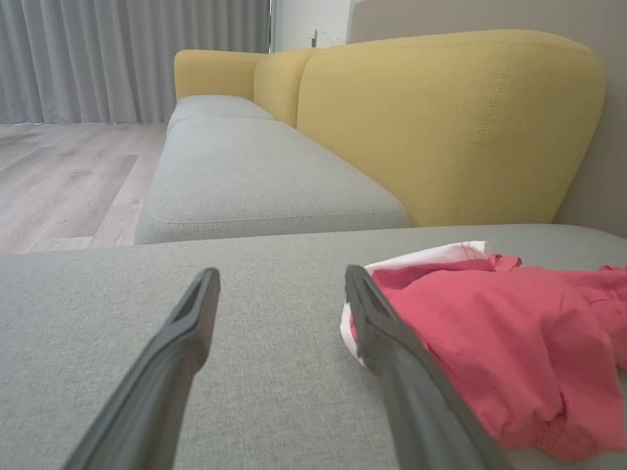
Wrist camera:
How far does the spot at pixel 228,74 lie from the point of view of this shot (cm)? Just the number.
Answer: 256.5
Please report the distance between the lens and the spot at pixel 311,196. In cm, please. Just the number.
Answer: 65.9
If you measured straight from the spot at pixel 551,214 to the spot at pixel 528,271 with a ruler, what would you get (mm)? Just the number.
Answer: 666
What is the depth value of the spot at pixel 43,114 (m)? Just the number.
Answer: 2.936
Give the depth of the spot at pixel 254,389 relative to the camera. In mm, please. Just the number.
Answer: 216
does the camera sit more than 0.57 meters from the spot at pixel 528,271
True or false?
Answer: False.
